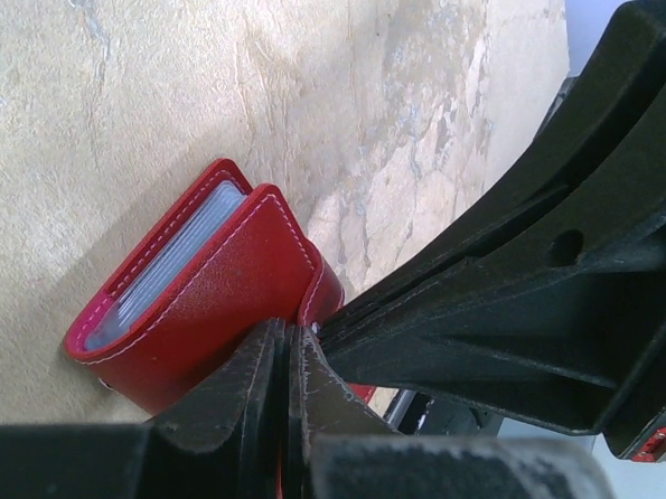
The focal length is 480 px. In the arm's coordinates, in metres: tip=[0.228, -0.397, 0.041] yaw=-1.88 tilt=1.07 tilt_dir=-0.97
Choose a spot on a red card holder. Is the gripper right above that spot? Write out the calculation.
Red card holder: at (255, 278)
Spot straight below the gripper: (286, 332)
Offset right in the image ≈ -0.008 m
Offset up in the image ≈ 0.017 m
Image right, in the arm's axes = (cos(yaw), sin(yaw)) = (cos(-1.88), sin(-1.88)) = (-0.304, -0.953)
Image up, in the arm's axes = (-sin(yaw), cos(yaw)) = (0.953, -0.304)
Move = offset right × image right + offset up × image up = -0.008 × (-0.304, -0.953) + 0.017 × (0.953, -0.304) = (0.019, 0.002) m
Target = tip + move = (0.228, -0.397) + (0.019, 0.002) = (0.247, -0.395) m
Length of the move = √(0.019² + 0.002²) = 0.019 m
Lined up (within 0.02 m)? 0.019 < 0.02, so yes
